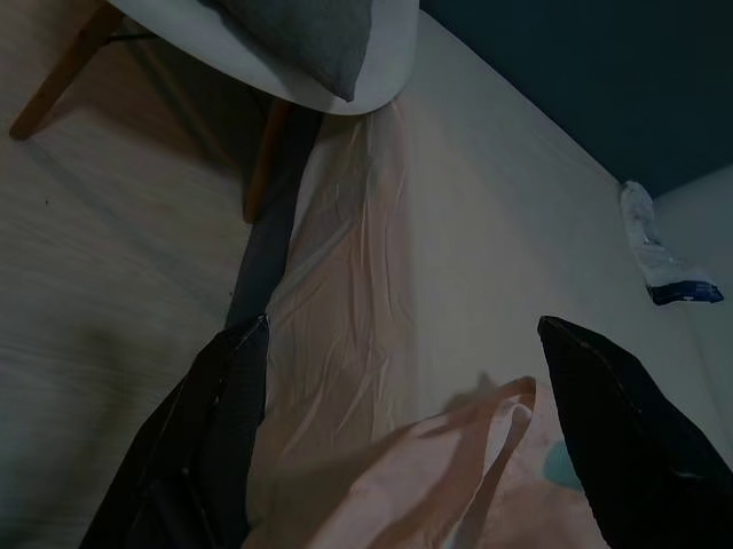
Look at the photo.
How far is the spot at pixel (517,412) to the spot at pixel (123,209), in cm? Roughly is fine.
72cm
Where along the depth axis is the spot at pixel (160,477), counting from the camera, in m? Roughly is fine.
0.06m
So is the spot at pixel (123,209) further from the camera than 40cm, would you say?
yep
